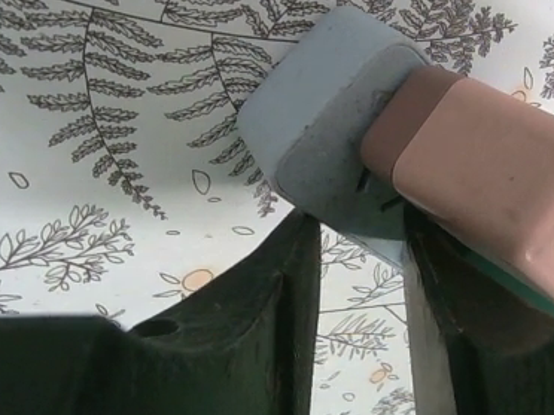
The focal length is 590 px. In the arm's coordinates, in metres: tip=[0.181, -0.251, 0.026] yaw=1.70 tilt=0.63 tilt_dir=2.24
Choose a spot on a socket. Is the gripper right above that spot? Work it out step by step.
Socket: pixel (508, 195)
Spot straight below the gripper: (358, 217)
Offset right in the image ≈ 0.001 m
Offset up in the image ≈ 0.037 m
Image right, in the arm's axes = (cos(yaw), sin(yaw)) = (cos(1.70), sin(1.70)) = (-0.129, 0.992)
Image up, in the arm's axes = (-sin(yaw), cos(yaw)) = (-0.992, -0.129)
Move = offset right × image right + offset up × image up = 0.001 × (-0.129, 0.992) + 0.037 × (-0.992, -0.129) = (-0.037, -0.004) m
Target = tip + move = (0.181, -0.251) + (-0.037, -0.004) = (0.144, -0.255) m
Length of the move = √((-0.037)² + (-0.004)²) = 0.037 m
Lined up (within 0.02 m)? 0.037 ≥ 0.02, so no
